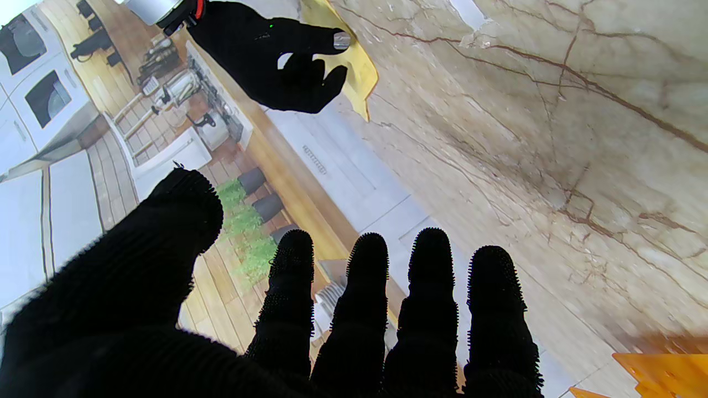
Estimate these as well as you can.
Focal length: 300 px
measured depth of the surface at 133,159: 0.705 m
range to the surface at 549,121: 0.144 m
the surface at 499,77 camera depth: 0.155 m
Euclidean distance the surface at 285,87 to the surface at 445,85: 0.174 m
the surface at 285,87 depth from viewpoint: 0.311 m
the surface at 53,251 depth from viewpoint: 0.620 m
